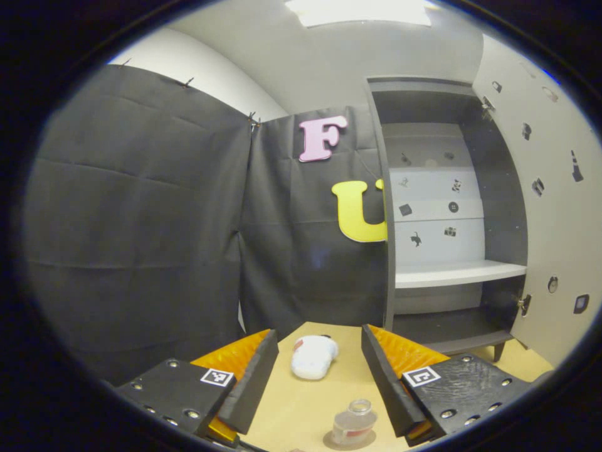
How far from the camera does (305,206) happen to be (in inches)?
42.94

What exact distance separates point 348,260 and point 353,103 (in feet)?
3.91

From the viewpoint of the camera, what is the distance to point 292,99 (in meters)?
2.60

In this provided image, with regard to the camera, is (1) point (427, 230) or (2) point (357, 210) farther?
(2) point (357, 210)

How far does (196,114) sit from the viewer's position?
93.6 centimetres

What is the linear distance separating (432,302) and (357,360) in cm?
37.0

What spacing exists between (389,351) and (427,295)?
65.0 centimetres

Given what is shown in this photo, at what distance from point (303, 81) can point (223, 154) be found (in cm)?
211.7

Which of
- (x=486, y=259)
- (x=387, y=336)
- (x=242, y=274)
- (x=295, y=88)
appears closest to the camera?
(x=387, y=336)

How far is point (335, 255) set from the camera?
3.223 ft

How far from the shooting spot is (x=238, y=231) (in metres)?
1.23

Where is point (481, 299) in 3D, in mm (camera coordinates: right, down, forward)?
(669, 317, 468)

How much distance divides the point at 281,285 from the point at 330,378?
0.67 m

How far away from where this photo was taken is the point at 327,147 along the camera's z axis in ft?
3.67

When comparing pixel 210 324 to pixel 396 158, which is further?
pixel 210 324

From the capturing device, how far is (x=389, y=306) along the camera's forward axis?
0.38 m

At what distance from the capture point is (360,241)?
92.3 centimetres

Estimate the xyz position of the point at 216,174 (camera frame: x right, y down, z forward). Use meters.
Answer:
(-0.516, -0.346, 1.096)

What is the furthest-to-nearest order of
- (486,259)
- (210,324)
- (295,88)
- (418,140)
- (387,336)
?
(295,88) > (210,324) > (418,140) > (486,259) > (387,336)

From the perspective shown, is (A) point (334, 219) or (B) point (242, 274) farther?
(B) point (242, 274)

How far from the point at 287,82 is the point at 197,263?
9.376 ft

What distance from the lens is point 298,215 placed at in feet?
3.60

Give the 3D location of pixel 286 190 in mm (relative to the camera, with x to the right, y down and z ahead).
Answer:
(-85, -236, 1159)
